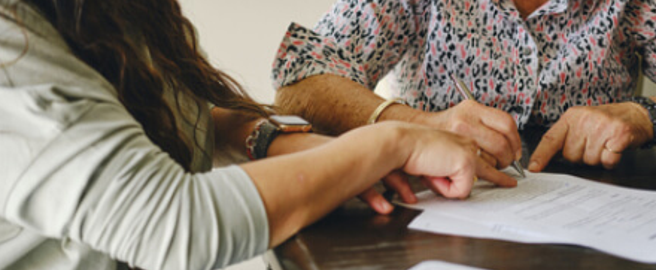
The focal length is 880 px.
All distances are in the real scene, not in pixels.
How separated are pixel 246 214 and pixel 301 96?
579mm

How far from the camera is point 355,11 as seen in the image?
151cm

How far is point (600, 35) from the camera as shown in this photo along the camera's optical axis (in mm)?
1548

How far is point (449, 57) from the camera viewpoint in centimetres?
155

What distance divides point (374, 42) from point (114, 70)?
2.32ft

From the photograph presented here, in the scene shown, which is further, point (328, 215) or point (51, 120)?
point (328, 215)

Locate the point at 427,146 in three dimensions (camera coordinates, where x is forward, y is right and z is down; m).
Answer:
(0.89, 0.10, 0.01)

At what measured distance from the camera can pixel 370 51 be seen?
59.7 inches

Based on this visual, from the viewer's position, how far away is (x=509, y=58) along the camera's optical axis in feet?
5.04

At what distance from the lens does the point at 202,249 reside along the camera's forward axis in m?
0.73

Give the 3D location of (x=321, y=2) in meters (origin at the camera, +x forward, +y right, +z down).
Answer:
(2.18, -0.02, -0.33)

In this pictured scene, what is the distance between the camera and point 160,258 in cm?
72

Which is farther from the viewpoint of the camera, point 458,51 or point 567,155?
point 458,51

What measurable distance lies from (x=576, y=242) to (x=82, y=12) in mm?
500

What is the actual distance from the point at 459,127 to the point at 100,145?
20.1 inches

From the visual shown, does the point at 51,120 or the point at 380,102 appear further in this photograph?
the point at 380,102

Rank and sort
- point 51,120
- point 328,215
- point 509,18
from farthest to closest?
point 509,18 > point 328,215 > point 51,120

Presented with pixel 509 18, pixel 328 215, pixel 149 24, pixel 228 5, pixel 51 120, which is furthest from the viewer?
pixel 228 5

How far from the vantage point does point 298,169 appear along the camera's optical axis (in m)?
0.80

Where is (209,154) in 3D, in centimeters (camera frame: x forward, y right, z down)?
(111, -15, 2)

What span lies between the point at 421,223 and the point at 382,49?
0.74 metres

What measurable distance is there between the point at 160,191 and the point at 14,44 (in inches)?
7.0

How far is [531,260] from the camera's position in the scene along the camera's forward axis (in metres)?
0.74
